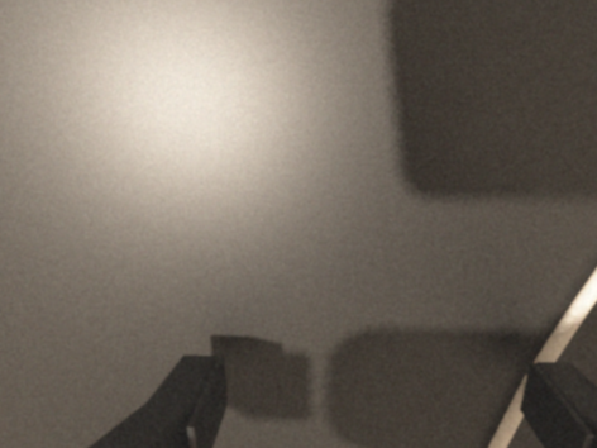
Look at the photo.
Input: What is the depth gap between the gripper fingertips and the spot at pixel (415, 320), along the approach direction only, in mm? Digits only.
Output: 12
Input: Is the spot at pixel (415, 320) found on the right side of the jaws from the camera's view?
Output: Yes
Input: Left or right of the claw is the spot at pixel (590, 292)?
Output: right
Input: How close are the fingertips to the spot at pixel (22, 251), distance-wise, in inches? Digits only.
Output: 3.9
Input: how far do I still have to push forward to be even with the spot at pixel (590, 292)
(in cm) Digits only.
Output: 0.7
